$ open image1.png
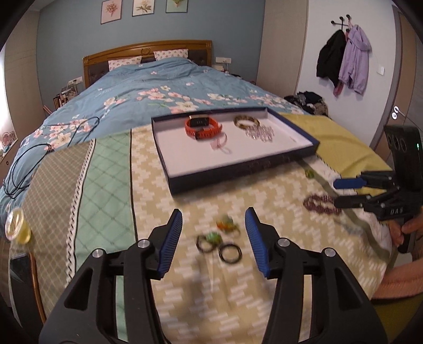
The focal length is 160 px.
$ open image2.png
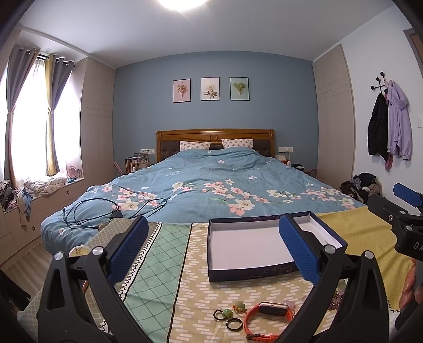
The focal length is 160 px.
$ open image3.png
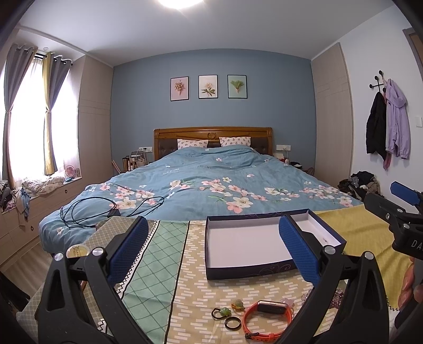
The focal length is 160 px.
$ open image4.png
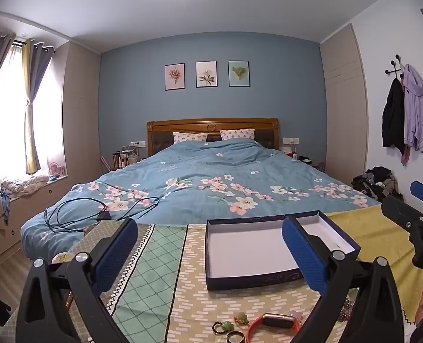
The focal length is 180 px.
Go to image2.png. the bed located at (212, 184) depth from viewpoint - 94.2 cm
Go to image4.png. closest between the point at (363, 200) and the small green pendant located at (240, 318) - The small green pendant located at (240, 318)
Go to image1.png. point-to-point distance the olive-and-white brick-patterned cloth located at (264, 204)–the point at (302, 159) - 14.9 cm
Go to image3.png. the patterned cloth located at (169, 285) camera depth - 21.4 cm
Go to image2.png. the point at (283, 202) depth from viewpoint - 75.1 cm
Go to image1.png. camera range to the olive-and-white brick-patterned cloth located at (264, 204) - 19.7 cm
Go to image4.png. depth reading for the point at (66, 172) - 179.4 cm
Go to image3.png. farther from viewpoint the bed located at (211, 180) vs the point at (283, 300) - The bed located at (211, 180)
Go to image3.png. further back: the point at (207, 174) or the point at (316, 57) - The point at (316, 57)
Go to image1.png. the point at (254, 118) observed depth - 37.6 cm
